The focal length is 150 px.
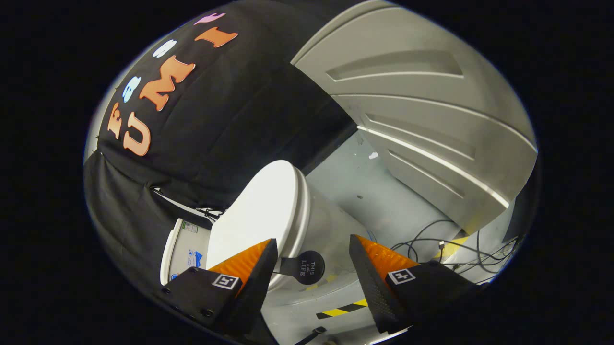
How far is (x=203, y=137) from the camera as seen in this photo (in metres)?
0.895

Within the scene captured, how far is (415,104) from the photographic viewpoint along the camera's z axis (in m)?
0.169

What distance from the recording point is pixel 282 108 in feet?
3.197

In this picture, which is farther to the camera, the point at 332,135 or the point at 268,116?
the point at 332,135

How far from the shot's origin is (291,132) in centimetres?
115.4

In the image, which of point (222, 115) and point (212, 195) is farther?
point (212, 195)

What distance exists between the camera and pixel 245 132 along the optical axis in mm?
1009

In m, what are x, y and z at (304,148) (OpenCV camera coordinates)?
(-0.062, -0.262, 1.321)

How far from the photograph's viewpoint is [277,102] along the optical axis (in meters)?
0.933

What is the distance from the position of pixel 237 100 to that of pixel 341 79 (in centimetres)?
83.3

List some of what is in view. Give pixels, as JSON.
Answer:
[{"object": "grey panelled door", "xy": [407, 115]}, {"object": "toilet lid", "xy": [261, 211]}, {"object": "pale floor", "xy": [374, 191]}, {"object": "label", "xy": [190, 227]}]

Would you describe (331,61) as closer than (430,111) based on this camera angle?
No

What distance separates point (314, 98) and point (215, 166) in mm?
1008

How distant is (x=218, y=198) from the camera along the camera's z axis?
137.1 centimetres

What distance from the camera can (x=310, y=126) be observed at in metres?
1.173

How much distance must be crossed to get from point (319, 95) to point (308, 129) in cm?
33.1

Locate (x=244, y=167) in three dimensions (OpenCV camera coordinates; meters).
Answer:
(-0.573, -0.076, 1.245)

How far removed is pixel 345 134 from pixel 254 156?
0.804 meters
